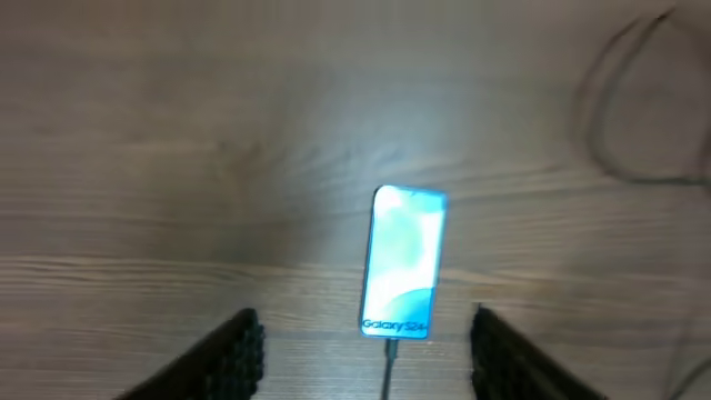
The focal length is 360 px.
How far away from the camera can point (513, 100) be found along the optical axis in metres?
0.396

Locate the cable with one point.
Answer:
(390, 365)

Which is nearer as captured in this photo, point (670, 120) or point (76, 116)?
point (76, 116)

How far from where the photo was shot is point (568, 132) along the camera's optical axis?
0.406 meters

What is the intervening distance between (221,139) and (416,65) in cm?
21.5

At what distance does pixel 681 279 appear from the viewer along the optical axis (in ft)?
1.421

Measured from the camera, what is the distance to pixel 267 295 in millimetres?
374

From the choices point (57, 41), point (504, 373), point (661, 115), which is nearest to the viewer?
point (504, 373)

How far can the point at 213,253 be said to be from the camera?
365 mm

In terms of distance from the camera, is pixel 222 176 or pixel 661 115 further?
pixel 661 115

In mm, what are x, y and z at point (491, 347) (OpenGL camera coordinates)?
(30, -33, -81)

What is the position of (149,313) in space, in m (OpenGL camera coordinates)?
(-0.209, -0.114, -0.361)

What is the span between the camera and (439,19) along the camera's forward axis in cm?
38.2

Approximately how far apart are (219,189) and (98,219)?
4.69 inches

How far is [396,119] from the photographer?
38.1cm

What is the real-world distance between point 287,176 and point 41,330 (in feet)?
0.926

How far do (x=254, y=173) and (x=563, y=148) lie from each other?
341 mm

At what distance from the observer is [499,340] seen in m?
0.076
